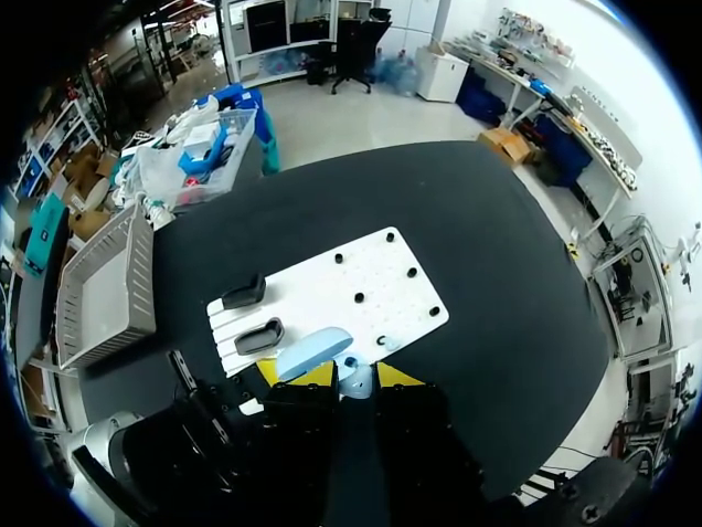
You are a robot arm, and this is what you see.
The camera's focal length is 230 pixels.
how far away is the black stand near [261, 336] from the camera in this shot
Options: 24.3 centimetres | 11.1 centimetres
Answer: 24.3 centimetres
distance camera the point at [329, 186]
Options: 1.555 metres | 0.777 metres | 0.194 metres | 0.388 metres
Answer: 0.388 metres
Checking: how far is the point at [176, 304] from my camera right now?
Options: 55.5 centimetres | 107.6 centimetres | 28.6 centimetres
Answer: 28.6 centimetres
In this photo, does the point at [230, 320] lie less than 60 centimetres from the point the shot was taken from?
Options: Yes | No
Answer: Yes
